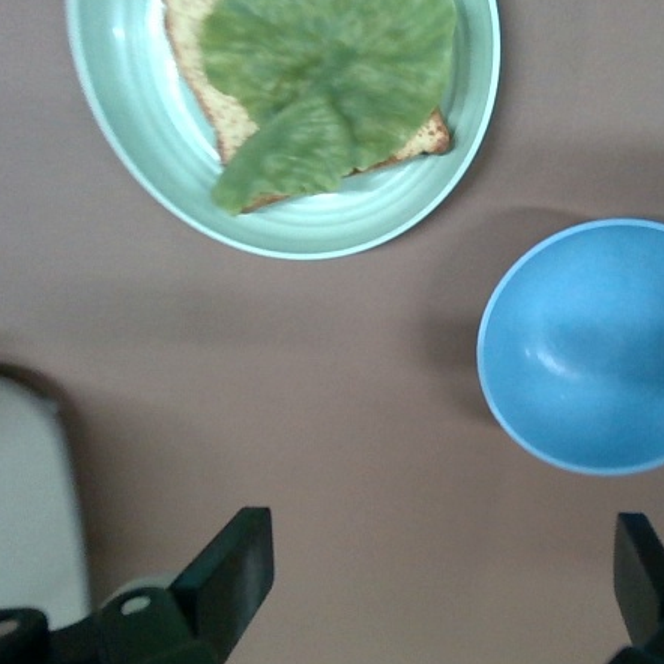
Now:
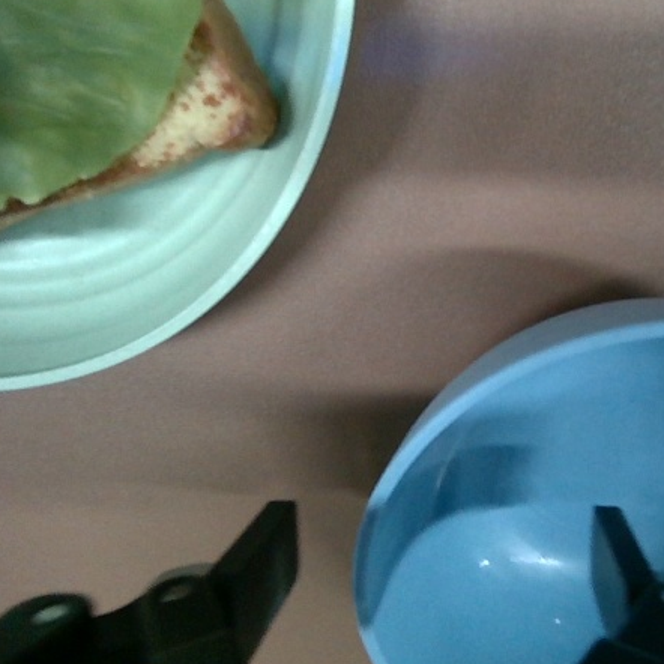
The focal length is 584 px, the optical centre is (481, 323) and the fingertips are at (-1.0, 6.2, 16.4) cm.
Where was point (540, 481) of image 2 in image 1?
[553, 313]
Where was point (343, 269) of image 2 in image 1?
[465, 217]
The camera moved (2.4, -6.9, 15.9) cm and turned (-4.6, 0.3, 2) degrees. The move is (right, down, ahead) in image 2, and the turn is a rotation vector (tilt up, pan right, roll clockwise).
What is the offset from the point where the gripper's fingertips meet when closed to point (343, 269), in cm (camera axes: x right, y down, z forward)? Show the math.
In image 1: (465, 217)
Lens distortion: small
Without the rotation = (465, 217) rotated by (4.6, -0.3, -2) degrees = (457, 168)
Disparity in x = 457 - 343 = 114 px
Pixels from centre = 457 - 481 = -24 px
Depth = (focal length * move right - pixels from centre * move ahead) / disparity = (584 * 2.4 - (-24) * 15.9) / 114 = (1401.6 - (-381.6)) / 114 = 1783.2 / 114 = 15.6 cm
Right of the camera = (x - centre x) * depth / focal length = (343 - 481) * 15.6 / 584 = -3.7 cm
Down from the camera = (y - centre y) * depth / focal length = (269 - 323) * 15.6 / 584 = -1.4 cm
Offset = (right, down, depth) - fingertips = (-3.7, -1.4, 15.6) - (-1.0, 6.2, 16.4) = (-2.7, -7.6, -0.8) cm
Would the fingertips close on that exact spot? no
